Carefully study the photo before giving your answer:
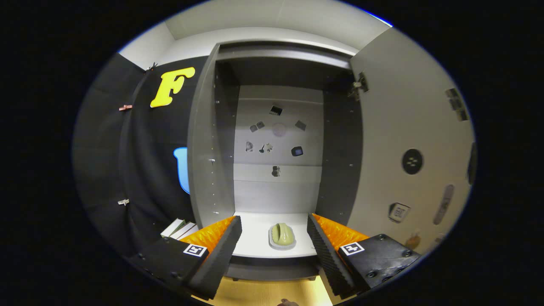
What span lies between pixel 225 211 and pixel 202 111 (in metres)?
0.34

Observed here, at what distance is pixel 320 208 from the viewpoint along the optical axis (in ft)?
1.63

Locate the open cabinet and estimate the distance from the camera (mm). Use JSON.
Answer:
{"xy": [276, 140], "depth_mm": 520}

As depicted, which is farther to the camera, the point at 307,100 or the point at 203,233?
the point at 307,100

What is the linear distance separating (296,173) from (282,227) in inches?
9.54

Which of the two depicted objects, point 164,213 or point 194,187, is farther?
point 164,213

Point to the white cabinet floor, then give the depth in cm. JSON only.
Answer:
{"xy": [255, 238], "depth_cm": 34.8}

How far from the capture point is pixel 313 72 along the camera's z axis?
1.029ft

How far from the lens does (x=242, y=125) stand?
0.51 meters

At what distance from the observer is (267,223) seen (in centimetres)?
45.1

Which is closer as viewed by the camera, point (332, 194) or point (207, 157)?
point (207, 157)

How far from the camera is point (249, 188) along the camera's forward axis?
0.53 metres

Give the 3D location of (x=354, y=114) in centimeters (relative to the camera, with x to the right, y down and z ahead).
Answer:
(19.6, -12.6, 29.0)

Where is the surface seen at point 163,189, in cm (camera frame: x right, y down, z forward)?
(-57.7, 18.5, 53.1)

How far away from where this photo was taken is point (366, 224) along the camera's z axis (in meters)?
0.21

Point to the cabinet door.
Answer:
(407, 140)

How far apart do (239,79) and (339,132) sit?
0.39 meters

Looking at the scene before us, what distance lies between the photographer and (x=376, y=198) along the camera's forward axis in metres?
0.20

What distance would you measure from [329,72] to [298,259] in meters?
0.57

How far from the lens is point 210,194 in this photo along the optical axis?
0.29 m
